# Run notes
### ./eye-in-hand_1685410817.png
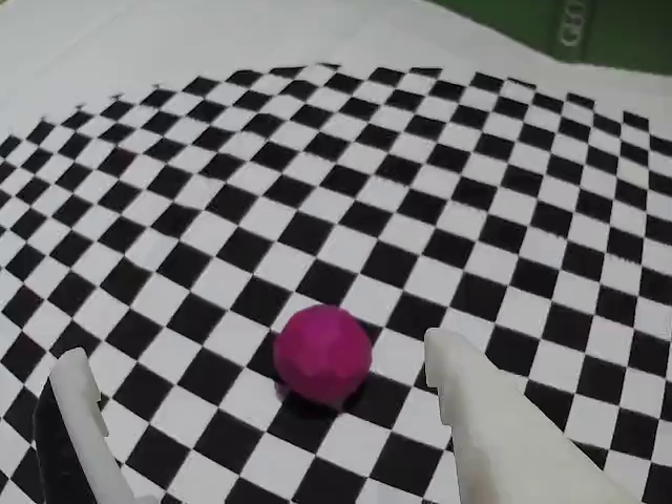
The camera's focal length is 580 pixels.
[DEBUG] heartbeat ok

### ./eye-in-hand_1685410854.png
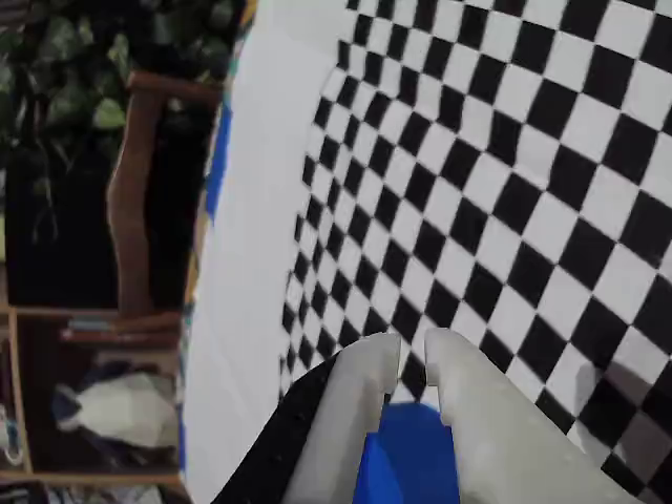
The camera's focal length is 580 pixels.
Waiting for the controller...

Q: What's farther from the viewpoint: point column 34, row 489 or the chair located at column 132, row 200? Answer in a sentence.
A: It's point column 34, row 489.
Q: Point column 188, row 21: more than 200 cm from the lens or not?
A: Nope.
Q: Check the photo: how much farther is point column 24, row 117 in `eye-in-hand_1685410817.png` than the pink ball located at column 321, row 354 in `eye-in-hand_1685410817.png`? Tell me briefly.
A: 12.9 cm, approximately.
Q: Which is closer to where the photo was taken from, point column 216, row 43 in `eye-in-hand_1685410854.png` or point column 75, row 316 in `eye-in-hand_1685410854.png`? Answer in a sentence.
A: Point column 216, row 43 in `eye-in-hand_1685410854.png` is closer to the camera.
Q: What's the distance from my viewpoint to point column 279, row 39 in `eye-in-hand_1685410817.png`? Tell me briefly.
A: Close to 37.1 cm.
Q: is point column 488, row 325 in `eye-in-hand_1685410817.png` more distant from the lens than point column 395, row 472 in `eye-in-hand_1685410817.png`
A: Yep.
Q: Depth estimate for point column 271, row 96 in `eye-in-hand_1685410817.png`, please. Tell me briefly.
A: Somewhere near 32.3 cm.
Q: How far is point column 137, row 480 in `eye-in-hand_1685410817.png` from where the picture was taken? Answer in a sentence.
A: It's about 17.3 cm away.
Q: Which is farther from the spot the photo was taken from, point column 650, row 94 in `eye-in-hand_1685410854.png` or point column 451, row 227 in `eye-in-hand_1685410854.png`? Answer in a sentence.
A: Point column 451, row 227 in `eye-in-hand_1685410854.png` is deeper.
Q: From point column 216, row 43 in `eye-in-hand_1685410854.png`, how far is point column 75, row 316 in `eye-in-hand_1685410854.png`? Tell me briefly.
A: Roughly 71.1 cm in a straight line.
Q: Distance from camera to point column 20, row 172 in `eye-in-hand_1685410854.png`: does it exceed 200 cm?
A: Nope.
